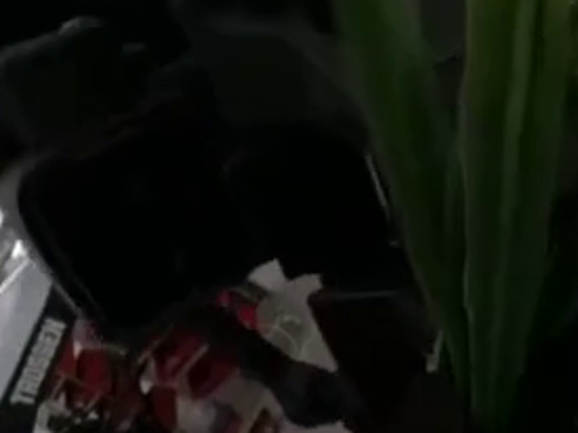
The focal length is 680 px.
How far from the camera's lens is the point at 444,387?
0.091m

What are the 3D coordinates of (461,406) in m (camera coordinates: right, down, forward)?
(0.022, 0.025, 0.085)

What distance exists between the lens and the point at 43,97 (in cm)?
17.0

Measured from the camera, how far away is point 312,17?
0.452ft

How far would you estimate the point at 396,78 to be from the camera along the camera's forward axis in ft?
0.319

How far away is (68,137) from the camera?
0.173 m

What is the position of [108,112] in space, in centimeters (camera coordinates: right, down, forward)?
(-4.2, -2.4, 17.6)

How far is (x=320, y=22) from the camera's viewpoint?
0.139 metres

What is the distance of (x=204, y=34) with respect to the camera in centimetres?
14.0

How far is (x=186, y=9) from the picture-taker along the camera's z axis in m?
0.139

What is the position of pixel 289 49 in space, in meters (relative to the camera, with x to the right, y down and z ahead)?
(0.001, -0.031, 0.136)

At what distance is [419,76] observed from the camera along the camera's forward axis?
9.7cm

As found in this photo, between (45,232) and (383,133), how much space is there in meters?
0.105
